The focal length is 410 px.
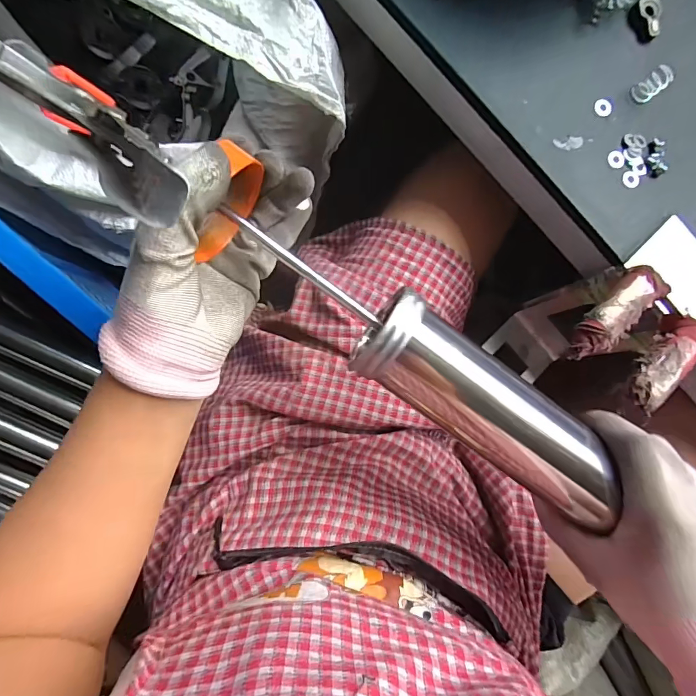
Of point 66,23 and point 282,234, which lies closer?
point 282,234

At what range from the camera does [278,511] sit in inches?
12.02

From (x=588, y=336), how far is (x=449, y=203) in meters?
0.200

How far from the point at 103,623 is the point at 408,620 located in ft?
0.630

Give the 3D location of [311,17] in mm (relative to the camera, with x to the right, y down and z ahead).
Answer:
(-27, -247, 306)

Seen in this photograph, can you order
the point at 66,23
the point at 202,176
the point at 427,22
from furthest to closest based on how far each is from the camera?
1. the point at 66,23
2. the point at 427,22
3. the point at 202,176

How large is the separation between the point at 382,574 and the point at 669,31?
18.01 inches

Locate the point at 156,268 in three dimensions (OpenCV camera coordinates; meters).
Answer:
(-0.088, -0.037, 0.187)

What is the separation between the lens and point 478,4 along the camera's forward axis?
29.3 cm

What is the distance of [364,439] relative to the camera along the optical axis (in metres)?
0.348

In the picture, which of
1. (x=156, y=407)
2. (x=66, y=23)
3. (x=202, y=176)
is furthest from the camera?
(x=66, y=23)

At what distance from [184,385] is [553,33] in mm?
353

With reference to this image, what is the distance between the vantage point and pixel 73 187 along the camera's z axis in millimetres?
335

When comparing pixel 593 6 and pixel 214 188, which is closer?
pixel 214 188

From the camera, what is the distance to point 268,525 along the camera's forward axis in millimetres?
295

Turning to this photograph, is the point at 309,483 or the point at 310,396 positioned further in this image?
the point at 310,396

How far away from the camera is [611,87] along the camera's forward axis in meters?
0.304

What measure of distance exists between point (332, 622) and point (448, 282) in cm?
27.5

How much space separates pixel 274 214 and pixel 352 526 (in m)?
0.215

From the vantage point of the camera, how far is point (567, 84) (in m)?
0.301

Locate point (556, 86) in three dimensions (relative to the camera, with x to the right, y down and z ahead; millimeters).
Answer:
(152, -191, 299)

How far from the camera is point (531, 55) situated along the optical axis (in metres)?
0.296

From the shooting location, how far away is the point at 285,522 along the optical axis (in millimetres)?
291
